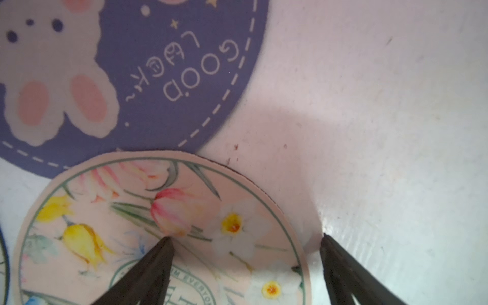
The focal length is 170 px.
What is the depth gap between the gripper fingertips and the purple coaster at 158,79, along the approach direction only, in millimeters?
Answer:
27 mm
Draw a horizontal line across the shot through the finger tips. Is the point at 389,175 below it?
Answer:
no
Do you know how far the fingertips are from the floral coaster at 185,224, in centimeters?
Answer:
3.5 cm
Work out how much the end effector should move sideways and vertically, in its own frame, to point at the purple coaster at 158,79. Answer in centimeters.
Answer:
4.2 cm left; 7.9 cm up
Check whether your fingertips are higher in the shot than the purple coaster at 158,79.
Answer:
no
